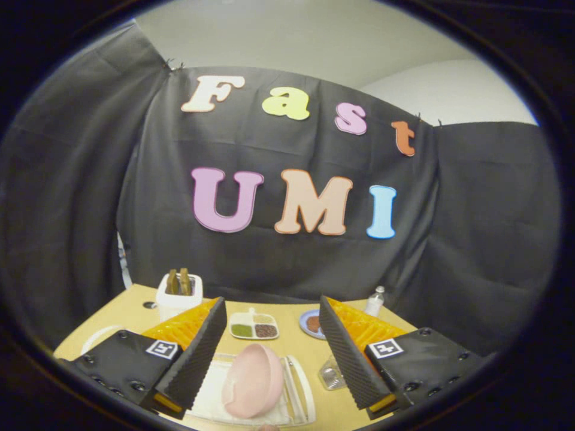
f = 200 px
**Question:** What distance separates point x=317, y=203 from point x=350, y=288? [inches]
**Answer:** Straight line: 22.5 inches.

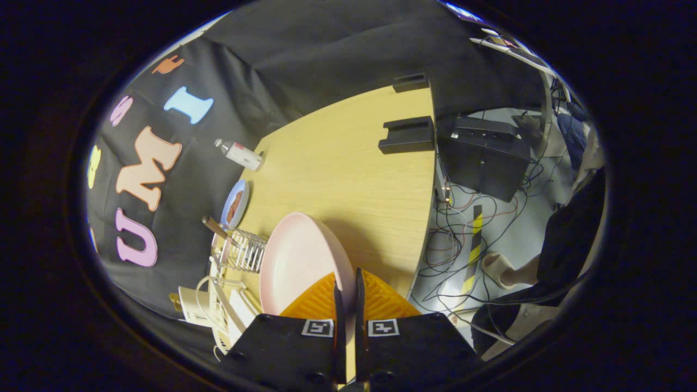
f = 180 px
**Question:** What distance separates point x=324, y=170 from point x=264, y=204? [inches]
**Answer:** Straight line: 8.2 inches.

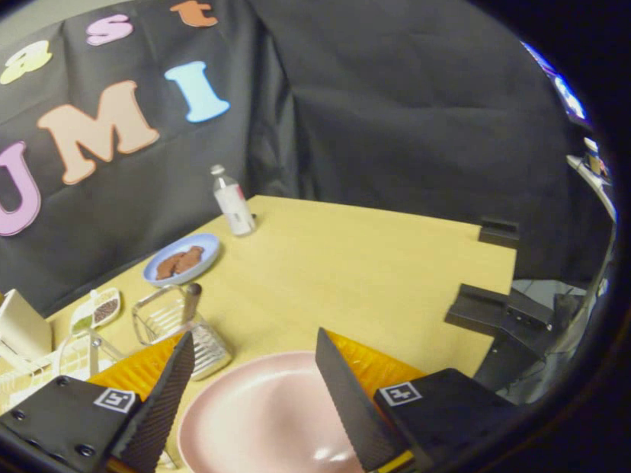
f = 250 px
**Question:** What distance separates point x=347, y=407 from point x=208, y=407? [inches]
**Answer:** Straight line: 8.3 inches.

